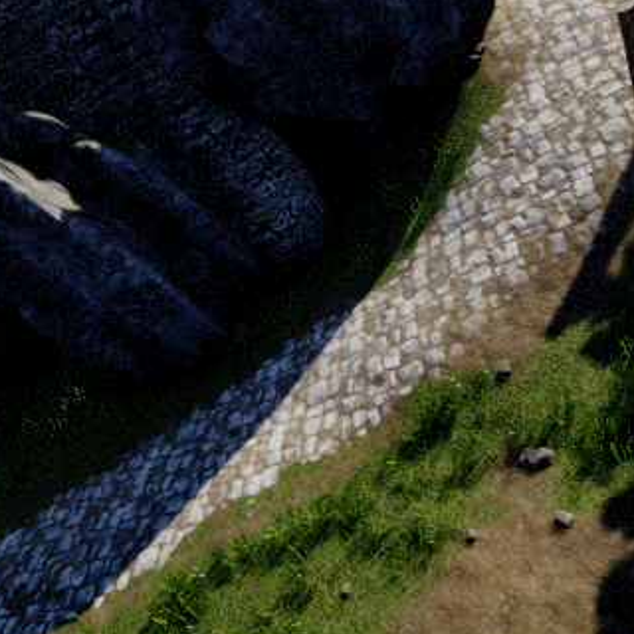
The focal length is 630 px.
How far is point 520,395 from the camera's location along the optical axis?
893 cm

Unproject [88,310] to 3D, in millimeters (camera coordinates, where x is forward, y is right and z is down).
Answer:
(12786, -4831, -141)

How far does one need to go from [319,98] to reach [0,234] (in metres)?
7.00

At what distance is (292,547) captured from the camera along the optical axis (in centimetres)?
811

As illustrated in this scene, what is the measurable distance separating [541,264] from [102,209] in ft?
27.6

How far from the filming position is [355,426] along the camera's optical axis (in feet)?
32.4

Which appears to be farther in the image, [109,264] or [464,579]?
[109,264]

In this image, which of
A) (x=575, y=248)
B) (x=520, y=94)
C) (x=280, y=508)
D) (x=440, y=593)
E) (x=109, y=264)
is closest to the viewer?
(x=440, y=593)

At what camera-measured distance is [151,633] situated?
8373 millimetres

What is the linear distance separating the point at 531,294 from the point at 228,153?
736 cm

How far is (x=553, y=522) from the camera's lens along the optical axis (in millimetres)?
7427

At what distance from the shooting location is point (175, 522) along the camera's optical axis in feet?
32.6

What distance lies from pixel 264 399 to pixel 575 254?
551cm

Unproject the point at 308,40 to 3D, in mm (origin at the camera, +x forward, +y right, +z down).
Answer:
(12445, -245, -5281)

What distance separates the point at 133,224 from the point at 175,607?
8.17 metres

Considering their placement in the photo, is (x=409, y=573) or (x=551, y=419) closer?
(x=409, y=573)

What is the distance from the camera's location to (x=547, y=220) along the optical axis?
10607mm

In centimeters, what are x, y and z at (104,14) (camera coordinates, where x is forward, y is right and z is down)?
(1337, -463, -650)

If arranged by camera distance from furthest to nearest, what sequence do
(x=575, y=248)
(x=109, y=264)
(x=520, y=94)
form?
(x=520, y=94), (x=109, y=264), (x=575, y=248)

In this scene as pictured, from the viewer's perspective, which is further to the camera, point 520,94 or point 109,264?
point 520,94

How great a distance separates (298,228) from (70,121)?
6.04 m

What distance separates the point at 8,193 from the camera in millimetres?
11145

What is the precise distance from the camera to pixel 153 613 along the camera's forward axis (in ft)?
28.3
